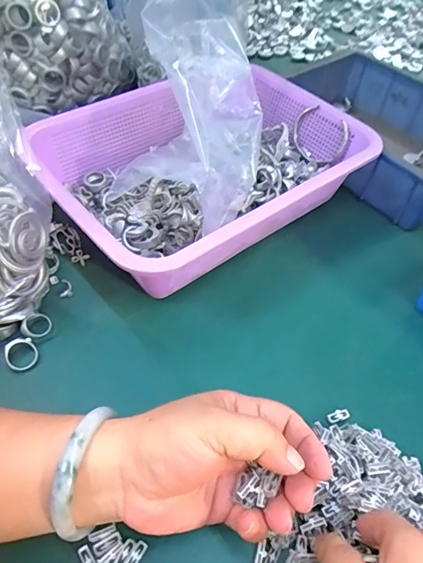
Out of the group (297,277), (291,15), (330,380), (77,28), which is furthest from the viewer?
(291,15)

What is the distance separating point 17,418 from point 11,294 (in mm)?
116

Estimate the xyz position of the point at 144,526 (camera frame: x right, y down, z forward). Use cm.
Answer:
(-3.5, 12.5, 21.7)

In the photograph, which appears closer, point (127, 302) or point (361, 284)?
point (127, 302)

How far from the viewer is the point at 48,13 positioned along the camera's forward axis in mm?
448

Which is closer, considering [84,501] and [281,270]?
[84,501]

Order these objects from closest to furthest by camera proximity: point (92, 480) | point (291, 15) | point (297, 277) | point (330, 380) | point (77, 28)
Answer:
point (92, 480), point (330, 380), point (297, 277), point (77, 28), point (291, 15)

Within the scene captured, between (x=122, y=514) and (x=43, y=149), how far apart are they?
0.33 m

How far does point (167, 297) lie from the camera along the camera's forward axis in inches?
14.87

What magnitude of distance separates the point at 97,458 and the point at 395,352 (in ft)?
0.85

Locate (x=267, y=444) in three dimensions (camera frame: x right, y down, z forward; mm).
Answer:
(28, 81, 212)

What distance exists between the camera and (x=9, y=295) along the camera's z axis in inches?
12.84

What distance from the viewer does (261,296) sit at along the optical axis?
39.0cm

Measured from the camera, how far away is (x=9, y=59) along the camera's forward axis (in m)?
0.47

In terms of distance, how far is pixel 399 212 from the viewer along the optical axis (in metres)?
0.45

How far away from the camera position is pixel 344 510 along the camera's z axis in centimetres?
26.5

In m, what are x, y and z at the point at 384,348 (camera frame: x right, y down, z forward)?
(0.148, 0.057, 0.364)

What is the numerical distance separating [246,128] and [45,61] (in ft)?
0.78

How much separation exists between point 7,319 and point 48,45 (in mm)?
313

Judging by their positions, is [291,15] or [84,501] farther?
[291,15]

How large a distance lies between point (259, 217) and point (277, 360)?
11.9 centimetres

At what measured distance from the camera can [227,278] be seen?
15.69 inches

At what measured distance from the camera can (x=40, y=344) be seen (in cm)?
34.3
